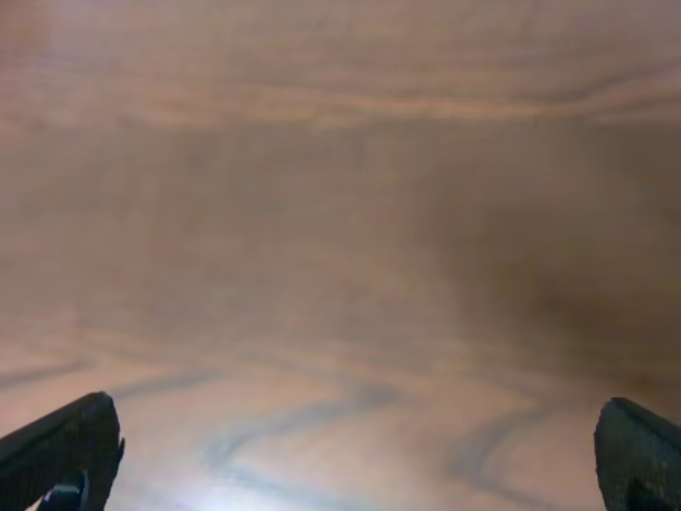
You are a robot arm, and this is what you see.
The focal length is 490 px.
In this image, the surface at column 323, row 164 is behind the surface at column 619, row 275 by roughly 0.065m.
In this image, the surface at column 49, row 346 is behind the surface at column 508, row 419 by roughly 0.071m.
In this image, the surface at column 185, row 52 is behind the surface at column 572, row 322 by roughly 0.131m.
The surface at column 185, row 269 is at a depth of 0.330m.
